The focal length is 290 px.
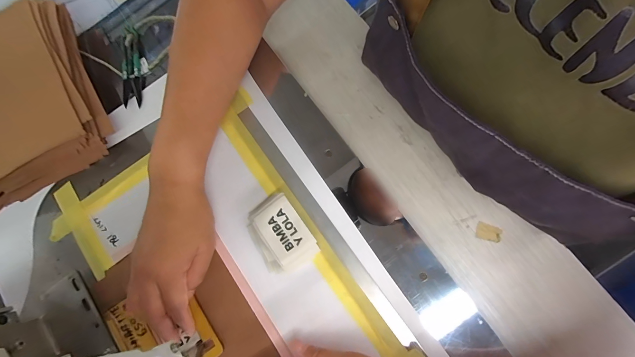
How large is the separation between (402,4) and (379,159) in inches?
6.47

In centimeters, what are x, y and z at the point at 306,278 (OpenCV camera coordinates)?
(-1.2, 10.4, 30.4)

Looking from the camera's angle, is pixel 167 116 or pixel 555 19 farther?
pixel 167 116

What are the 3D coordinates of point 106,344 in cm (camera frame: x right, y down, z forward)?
(-21.7, 17.1, 30.1)

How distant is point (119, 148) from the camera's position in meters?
0.352

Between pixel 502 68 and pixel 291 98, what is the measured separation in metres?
0.336

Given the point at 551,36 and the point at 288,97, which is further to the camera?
the point at 288,97

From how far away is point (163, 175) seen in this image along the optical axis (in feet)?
0.917

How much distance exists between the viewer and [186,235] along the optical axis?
278mm

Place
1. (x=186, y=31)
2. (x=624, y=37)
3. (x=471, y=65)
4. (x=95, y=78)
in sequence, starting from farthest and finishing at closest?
1. (x=95, y=78)
2. (x=186, y=31)
3. (x=471, y=65)
4. (x=624, y=37)

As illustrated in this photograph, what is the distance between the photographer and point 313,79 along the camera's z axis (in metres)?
0.358

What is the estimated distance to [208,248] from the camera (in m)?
0.294

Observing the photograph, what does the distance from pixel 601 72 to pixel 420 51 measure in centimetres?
10.6

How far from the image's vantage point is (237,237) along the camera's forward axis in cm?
31.9

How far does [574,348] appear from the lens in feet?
0.943

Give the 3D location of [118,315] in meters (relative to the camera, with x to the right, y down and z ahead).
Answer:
(-0.213, 0.147, 0.314)

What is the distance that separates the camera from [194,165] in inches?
11.30

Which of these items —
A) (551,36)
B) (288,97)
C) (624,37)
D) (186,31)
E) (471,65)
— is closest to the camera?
(624,37)

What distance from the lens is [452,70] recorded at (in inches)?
8.44

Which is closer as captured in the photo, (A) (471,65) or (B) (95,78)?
(A) (471,65)

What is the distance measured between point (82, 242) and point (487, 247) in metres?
0.452

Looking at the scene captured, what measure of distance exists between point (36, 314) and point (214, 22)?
358 mm

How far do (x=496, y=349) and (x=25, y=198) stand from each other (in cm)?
57.8
